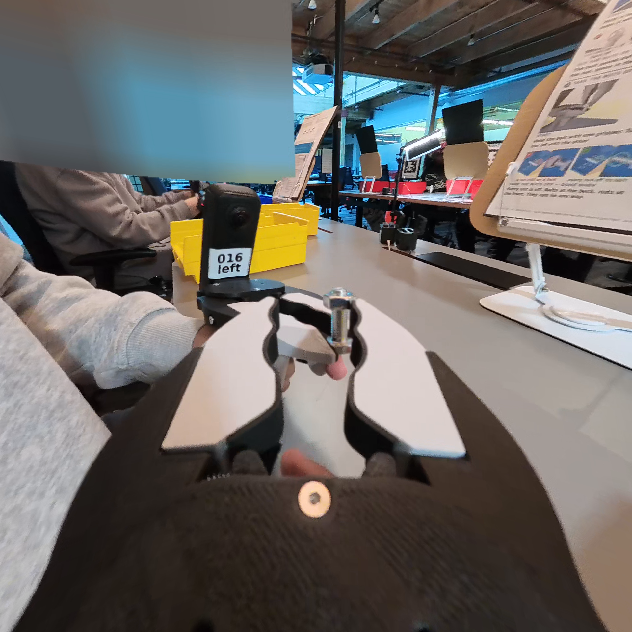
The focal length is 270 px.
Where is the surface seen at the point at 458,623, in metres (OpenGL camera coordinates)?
(0.020, -0.044, -0.038)

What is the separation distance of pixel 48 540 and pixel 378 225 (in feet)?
11.619

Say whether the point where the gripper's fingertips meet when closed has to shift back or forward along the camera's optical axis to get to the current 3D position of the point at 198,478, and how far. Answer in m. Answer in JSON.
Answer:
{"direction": "back", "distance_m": 0.088}

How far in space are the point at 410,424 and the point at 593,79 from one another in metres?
0.524

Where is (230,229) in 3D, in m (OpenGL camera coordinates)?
(-0.073, 0.074, -0.226)

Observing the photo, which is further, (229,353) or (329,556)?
(229,353)

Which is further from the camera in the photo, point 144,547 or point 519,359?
point 519,359

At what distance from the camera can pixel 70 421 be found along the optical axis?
0.177 m

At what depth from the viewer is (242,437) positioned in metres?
0.066

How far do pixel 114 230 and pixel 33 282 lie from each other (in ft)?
2.342

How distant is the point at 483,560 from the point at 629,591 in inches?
8.42

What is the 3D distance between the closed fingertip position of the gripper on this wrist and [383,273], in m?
0.501

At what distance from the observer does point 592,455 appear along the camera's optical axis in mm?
218

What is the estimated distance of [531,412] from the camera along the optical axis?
0.844ft

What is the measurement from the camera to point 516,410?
26.0 centimetres

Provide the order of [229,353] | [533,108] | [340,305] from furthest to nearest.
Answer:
[533,108]
[340,305]
[229,353]

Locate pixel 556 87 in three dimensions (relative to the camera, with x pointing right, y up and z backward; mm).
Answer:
(329, 313, -363)

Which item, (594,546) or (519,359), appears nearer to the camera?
(594,546)

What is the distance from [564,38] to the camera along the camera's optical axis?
4.782m

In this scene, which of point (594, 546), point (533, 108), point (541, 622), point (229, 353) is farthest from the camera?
point (533, 108)

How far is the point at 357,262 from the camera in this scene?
683 mm

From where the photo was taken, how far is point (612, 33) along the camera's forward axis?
32.7 cm

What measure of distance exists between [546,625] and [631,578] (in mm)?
217

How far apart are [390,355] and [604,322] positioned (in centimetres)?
48.4

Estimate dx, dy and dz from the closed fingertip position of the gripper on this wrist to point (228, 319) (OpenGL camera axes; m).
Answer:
(-0.057, -0.009, -0.029)

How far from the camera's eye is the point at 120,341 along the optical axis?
0.850 ft

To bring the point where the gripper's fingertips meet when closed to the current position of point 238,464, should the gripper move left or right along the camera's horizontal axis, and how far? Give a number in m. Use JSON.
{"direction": "left", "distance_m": 0.017}
